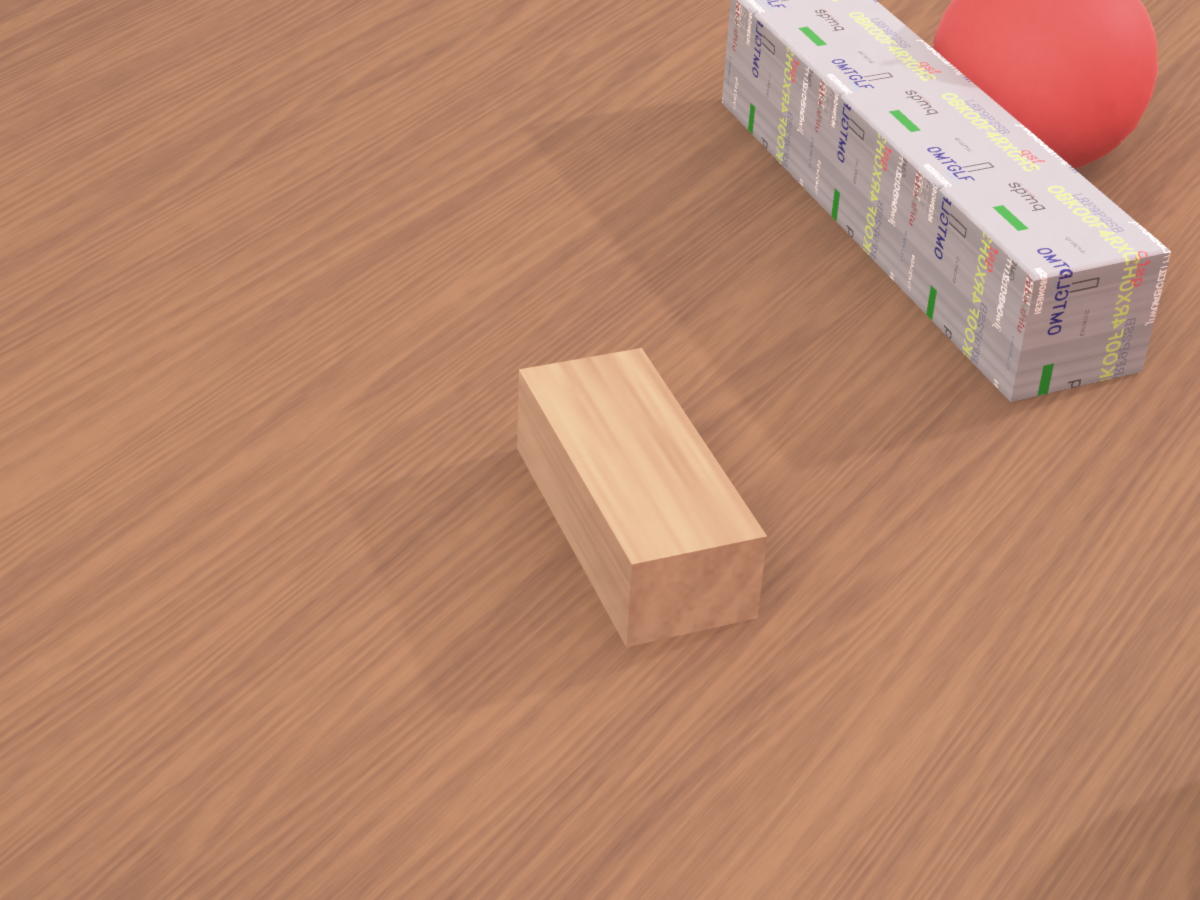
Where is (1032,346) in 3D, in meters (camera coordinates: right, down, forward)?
(0.115, -0.027, 0.560)

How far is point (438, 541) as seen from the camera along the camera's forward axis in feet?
1.69

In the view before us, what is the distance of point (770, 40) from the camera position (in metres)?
0.66

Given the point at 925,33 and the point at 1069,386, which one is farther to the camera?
the point at 925,33

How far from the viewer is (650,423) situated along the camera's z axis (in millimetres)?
514

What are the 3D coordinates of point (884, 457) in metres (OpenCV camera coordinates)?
(0.074, 0.002, 0.548)

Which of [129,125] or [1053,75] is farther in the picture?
[129,125]

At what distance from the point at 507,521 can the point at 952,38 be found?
23.2 cm

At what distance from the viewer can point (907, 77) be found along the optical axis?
2.076ft

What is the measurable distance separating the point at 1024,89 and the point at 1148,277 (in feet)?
0.31

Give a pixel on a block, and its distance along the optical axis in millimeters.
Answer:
[639, 497], 490 millimeters

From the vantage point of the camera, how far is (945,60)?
2.109 ft

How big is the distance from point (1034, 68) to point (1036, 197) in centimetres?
6.8

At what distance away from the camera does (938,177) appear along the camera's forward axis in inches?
23.03

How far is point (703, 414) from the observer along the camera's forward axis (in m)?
0.56

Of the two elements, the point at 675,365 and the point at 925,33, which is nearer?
the point at 675,365

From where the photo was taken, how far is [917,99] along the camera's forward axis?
0.62 metres

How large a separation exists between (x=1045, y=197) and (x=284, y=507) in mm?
224
